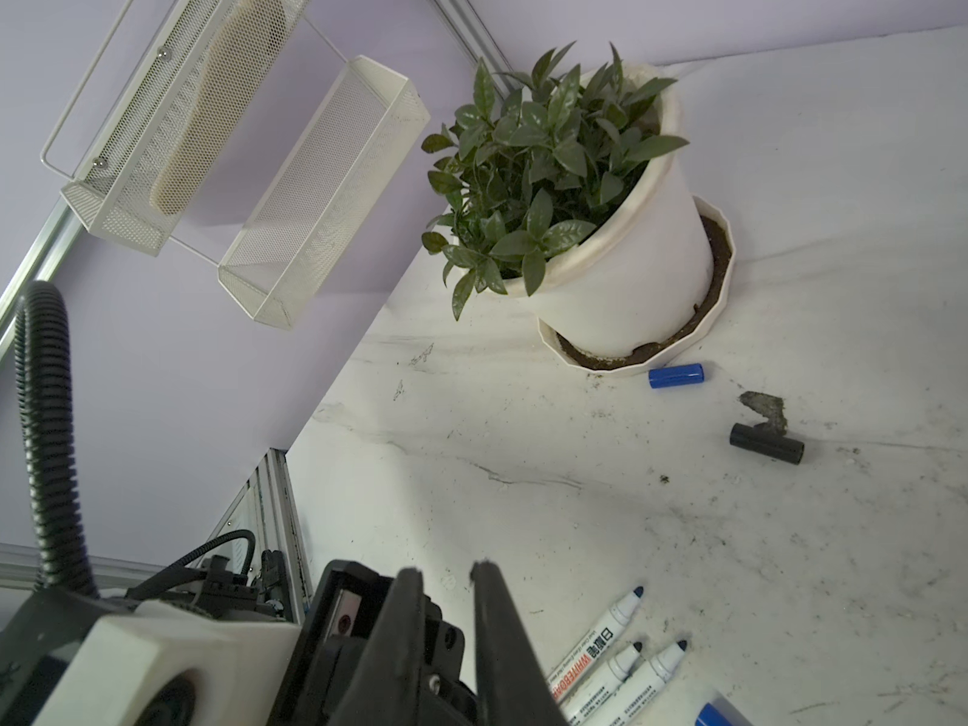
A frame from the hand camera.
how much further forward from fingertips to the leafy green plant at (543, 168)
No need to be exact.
Around 7 in to go.

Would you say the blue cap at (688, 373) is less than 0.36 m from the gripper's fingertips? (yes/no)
yes

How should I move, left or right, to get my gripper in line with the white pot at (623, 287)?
Right for the white pot at (623, 287).

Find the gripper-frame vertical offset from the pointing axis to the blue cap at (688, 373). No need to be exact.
Move the gripper 2 in down.

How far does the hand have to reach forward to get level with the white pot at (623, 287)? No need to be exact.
About 7 in along the axis.

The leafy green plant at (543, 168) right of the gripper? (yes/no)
yes

